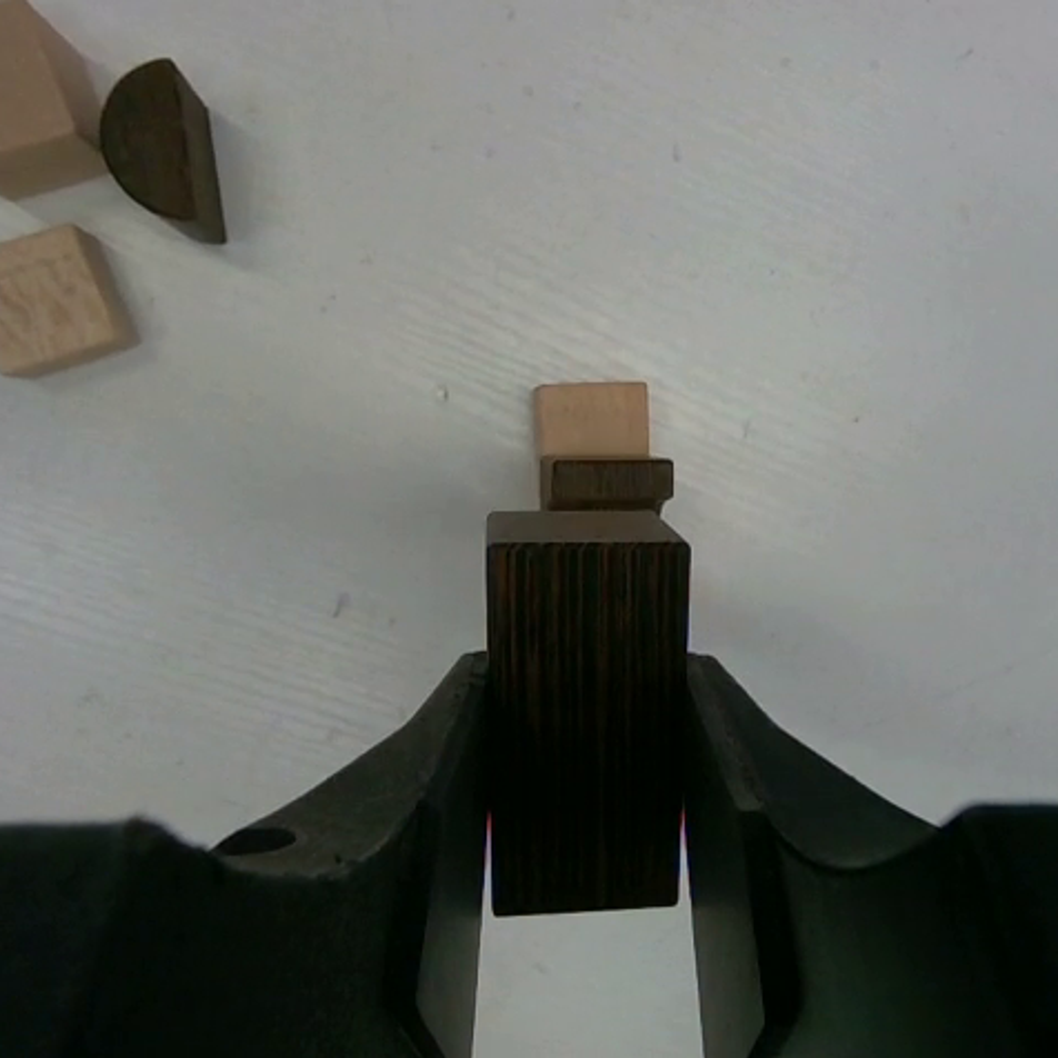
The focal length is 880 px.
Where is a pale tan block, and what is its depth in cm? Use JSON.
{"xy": [38, 290], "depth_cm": 20.5}
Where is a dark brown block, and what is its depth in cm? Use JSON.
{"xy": [587, 587], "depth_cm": 12.9}
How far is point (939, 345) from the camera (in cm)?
26.0
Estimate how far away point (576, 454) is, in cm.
23.3
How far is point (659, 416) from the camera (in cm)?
25.0
